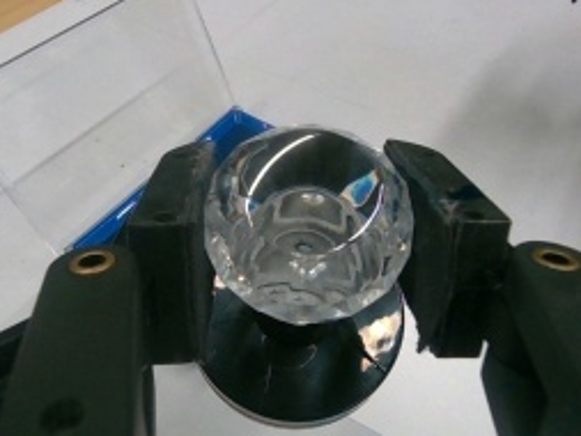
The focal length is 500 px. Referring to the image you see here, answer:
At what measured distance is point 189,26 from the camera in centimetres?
27.0

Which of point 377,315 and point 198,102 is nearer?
point 377,315

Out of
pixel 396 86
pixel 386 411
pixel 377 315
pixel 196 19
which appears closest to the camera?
pixel 377 315

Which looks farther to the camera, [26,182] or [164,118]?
[164,118]

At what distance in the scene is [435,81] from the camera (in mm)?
359

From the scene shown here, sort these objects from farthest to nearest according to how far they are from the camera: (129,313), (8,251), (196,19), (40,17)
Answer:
(40,17) > (196,19) > (8,251) > (129,313)

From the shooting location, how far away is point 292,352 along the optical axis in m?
0.106

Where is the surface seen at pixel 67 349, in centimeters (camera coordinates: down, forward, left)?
(1.6, 6.0, 2.7)

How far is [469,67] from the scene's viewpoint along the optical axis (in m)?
0.372

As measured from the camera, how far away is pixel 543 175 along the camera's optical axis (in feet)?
0.992

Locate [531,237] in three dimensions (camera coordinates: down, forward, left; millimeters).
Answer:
(10, 271, -129)

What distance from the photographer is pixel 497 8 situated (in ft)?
1.420

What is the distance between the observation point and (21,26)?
15.13 inches

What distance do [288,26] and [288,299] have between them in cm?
35.4

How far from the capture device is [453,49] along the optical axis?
0.388m

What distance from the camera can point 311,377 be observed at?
0.343 feet

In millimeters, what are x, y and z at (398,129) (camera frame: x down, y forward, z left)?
(-57, 324, -69)

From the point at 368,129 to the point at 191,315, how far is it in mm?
258

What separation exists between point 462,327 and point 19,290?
8.64 inches

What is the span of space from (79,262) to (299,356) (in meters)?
0.050

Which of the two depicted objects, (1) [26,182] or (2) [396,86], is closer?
(1) [26,182]

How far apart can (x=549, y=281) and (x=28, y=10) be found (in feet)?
1.597
